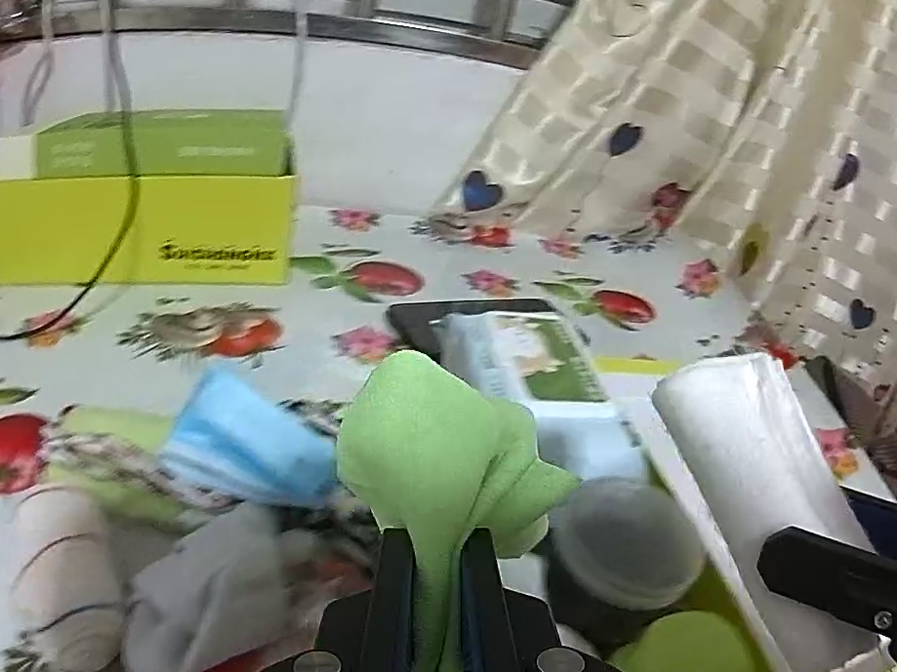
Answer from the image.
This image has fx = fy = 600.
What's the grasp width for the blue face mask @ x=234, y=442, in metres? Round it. roughly 0.04 metres
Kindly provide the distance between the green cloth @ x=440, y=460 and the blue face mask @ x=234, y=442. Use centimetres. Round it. roughly 16 centimetres
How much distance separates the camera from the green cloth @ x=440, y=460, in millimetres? roughly 117 millimetres
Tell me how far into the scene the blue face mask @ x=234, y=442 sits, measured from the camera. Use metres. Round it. roughly 0.25 metres
